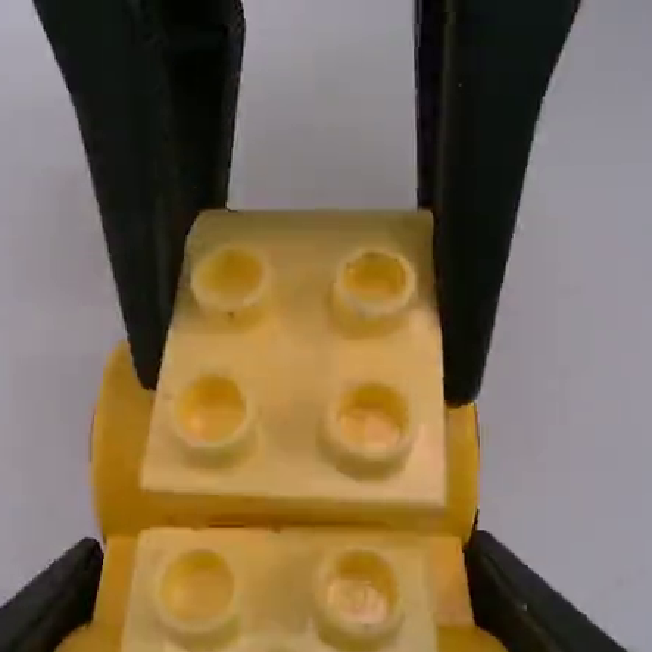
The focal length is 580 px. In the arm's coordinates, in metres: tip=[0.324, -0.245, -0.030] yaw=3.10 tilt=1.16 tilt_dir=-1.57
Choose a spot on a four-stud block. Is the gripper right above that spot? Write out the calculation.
Four-stud block: at (298, 370)
Where the gripper would land: (283, 567)
Error right in the picture ≈ 0.006 m
Error up in the picture ≈ 0.006 m
Picture right, in the arm's axes = (cos(yaw), sin(yaw)) = (cos(3.10), sin(3.10)) = (-0.999, 0.042)
Picture up, in the arm's axes = (-sin(yaw), cos(yaw)) = (-0.042, -0.999)
Move = error right × picture right + error up × picture up = 0.006 × (-0.999, 0.042) + 0.006 × (-0.042, -0.999) = (-0.006, -0.006) m
Target = tip + move = (0.324, -0.245) + (-0.006, -0.006) = (0.318, -0.251) m
Length of the move = √((-0.006)² + (-0.006)²) = 0.008 m
Lined up (within 0.02 m)? 0.008 < 0.02, so yes
